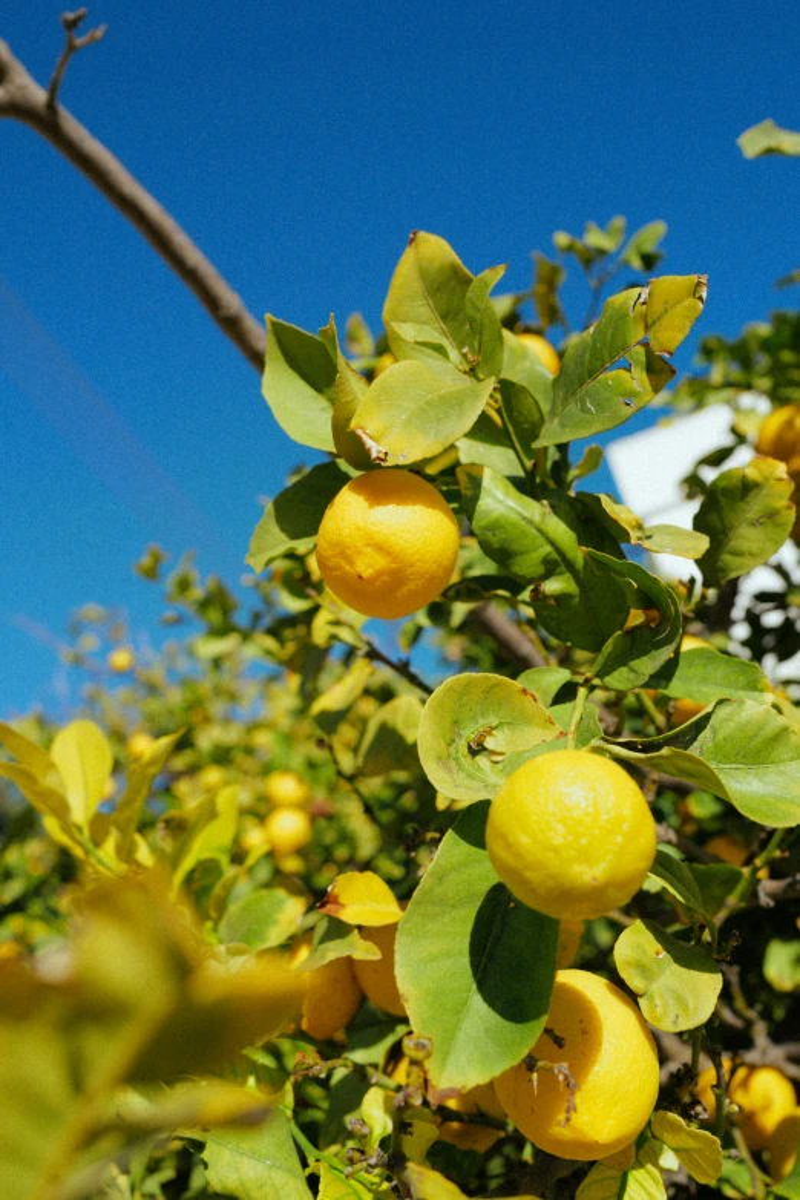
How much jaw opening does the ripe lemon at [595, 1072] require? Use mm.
About 68 millimeters.
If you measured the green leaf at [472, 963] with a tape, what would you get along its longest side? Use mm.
About 97 millimeters.
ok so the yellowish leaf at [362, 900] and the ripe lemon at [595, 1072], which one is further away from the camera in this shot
The yellowish leaf.
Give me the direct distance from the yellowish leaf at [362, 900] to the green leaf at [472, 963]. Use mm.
About 106 millimeters.
